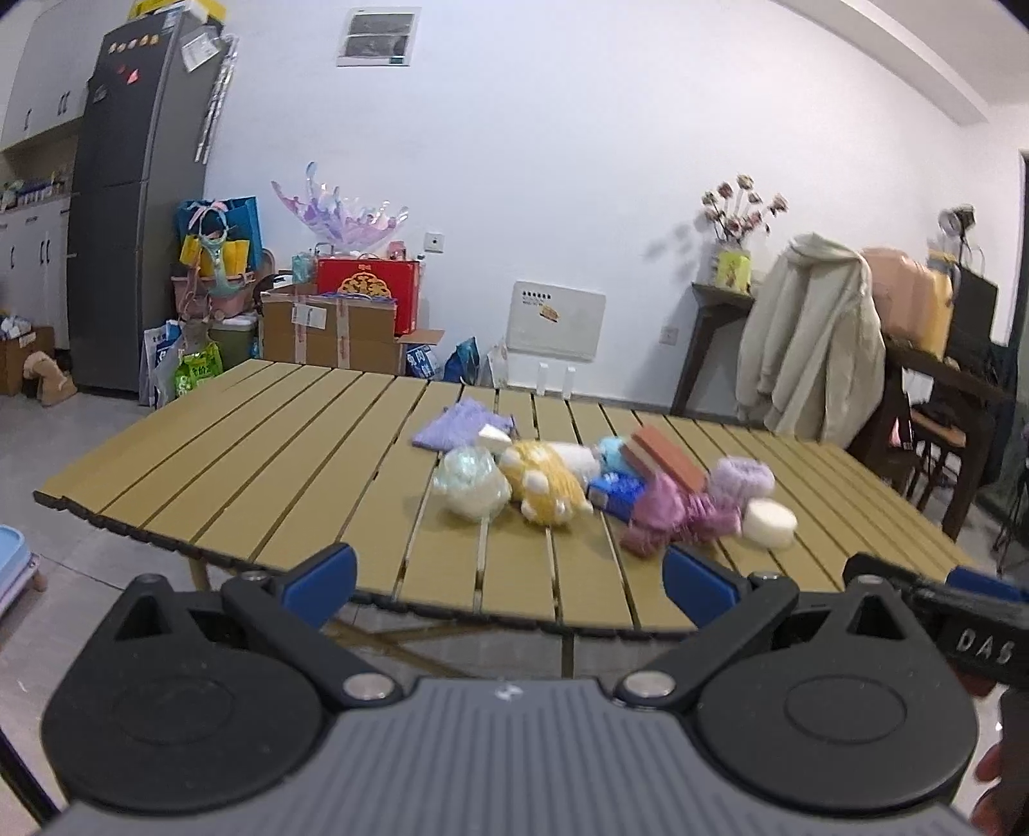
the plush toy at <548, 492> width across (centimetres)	5.9
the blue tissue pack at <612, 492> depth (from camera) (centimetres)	48.6
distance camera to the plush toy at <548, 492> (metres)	0.432
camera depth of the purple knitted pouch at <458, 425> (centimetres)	61.5
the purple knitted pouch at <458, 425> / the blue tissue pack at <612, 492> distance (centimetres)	22.6
